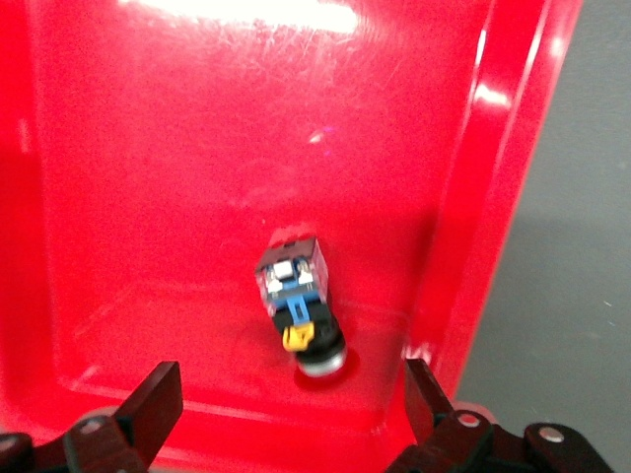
does the switch at (296, 295) fall within 1 in of gripper tips
Reply YES or NO.
NO

Where along the depth axis is the red tray at (197, 176), counting from the camera?
7.9 in

Where does the red tray at (197, 176) sit laterally compared with the fingertips?
2.1 in to the left

